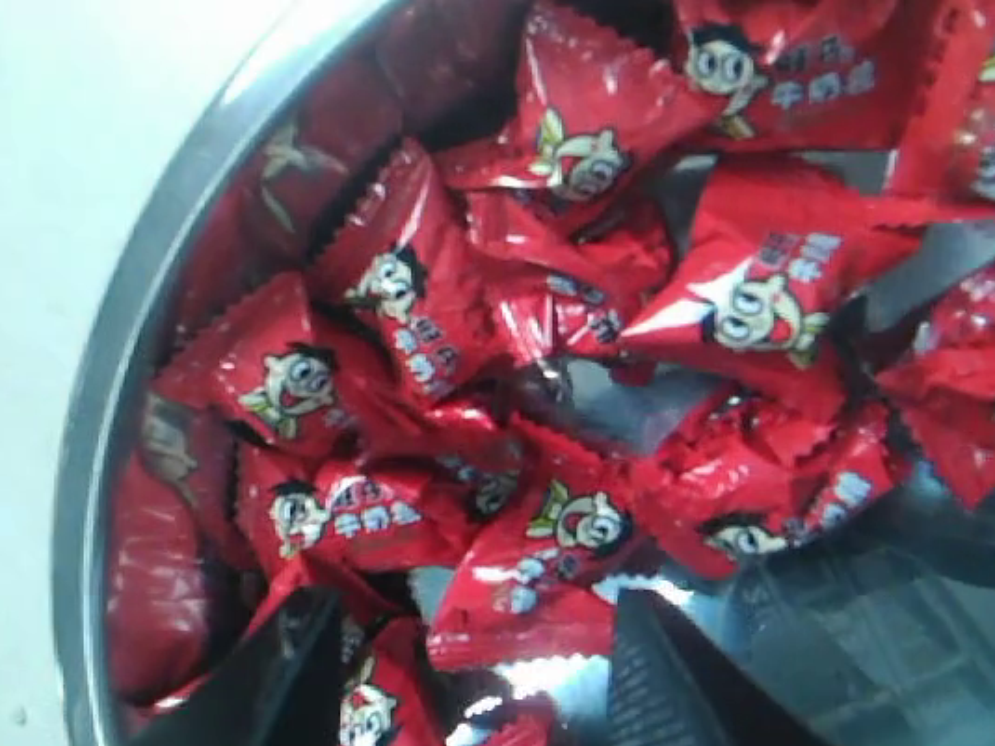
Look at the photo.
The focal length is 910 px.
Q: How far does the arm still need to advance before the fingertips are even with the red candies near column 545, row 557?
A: 16 mm.
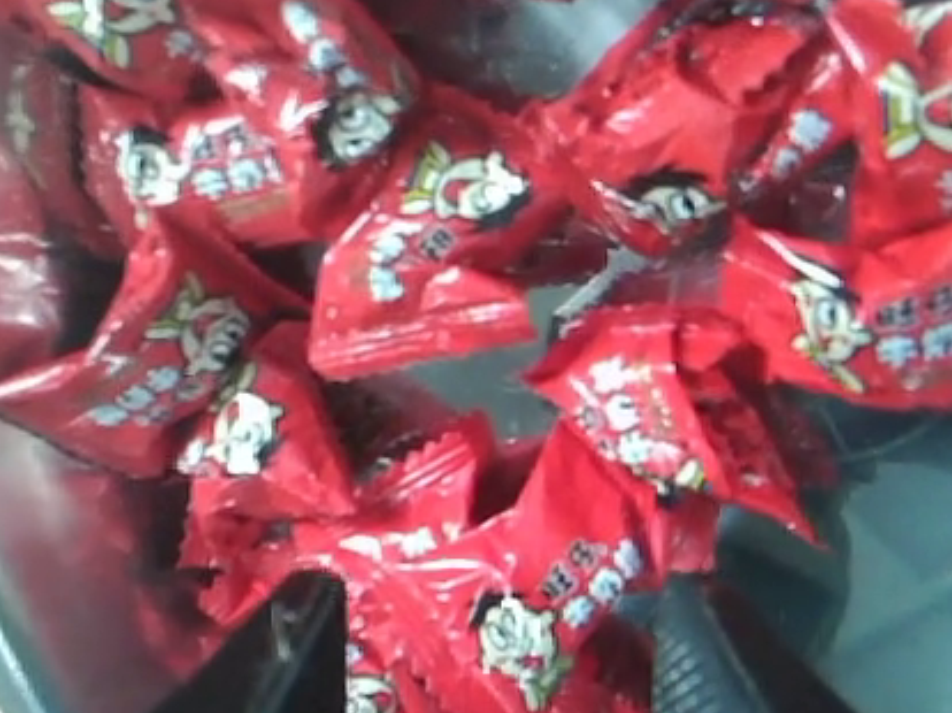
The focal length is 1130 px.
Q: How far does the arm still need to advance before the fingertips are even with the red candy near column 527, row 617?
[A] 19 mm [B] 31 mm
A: [A] 19 mm
